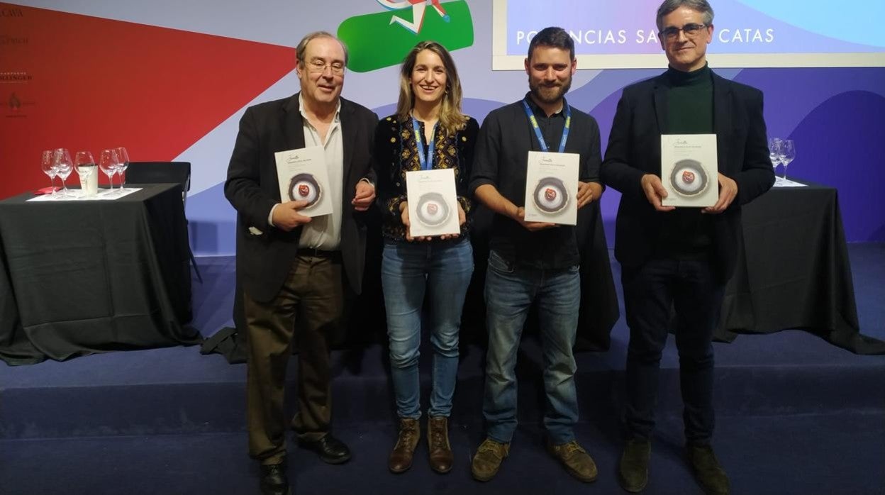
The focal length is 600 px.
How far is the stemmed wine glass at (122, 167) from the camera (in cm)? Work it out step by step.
Opposite edges: (117, 147), (123, 188)
Actual size: about 21.2 cm
Apparent size = sqrt((123 - 117)^2 + (188 - 147)^2) = 41 px
Depth = focal length * actual size / apparent size = 600 * 21.2 / 41 = 310.2 cm
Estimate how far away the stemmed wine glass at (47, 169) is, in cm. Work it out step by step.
Opposite edges: (47, 150), (50, 194)
Actual size: about 22.0 cm
Apparent size = sqrt((50 - 47)^2 + (194 - 150)^2) = 44 px
Depth = focal length * actual size / apparent size = 600 * 22.0 / 44 = 300.0 cm
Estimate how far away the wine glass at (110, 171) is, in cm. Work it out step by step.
Opposite edges: (113, 149), (109, 188)
Actual size: about 19.9 cm
Apparent size = sqrt((113 - 109)^2 + (188 - 149)^2) = 39 px
Depth = focal length * actual size / apparent size = 600 * 19.9 / 39 = 306.2 cm
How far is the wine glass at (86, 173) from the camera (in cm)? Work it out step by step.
Opposite edges: (80, 151), (93, 194)
Actual size: about 22.0 cm
Apparent size = sqrt((93 - 80)^2 + (194 - 151)^2) = 45 px
Depth = focal length * actual size / apparent size = 600 * 22.0 / 45 = 293.3 cm
